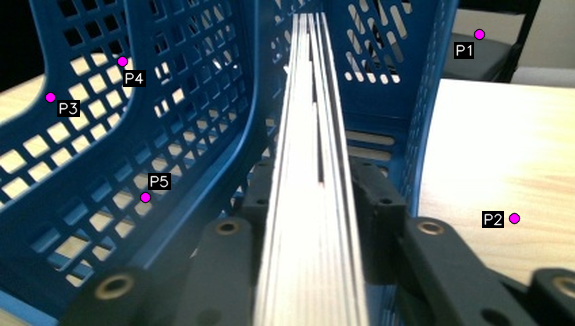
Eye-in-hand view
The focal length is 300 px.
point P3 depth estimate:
212 millimetres
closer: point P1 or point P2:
Point P2
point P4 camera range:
258 millimetres
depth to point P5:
205 millimetres
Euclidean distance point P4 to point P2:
337 millimetres
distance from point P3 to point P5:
102 millimetres
